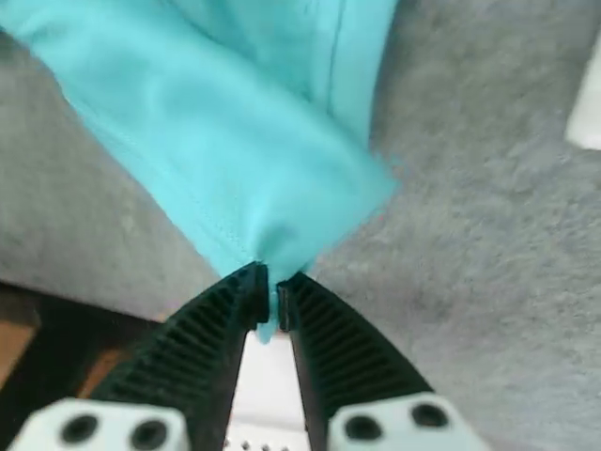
Q1. The spot at (360, 391) is how far from the camera (m)? No need to be exact. Number only.
A1. 0.09

Q2. Can you tell me whether the spot at (414, 198) or the spot at (408, 41) is closer to the camera?
A2. spot at (408, 41)

Q3. Checking: how far is the spot at (278, 106) from my camera right now (m)? No need to be exact. Number only.
A3. 0.14

Q4. What distance separates the spot at (134, 322) from the camera (m)? No need to be exact. Number only.
A4. 0.27

Q5. Depth reading at the spot at (463, 281) (m)? No need to be exact. Number only.
A5. 0.22

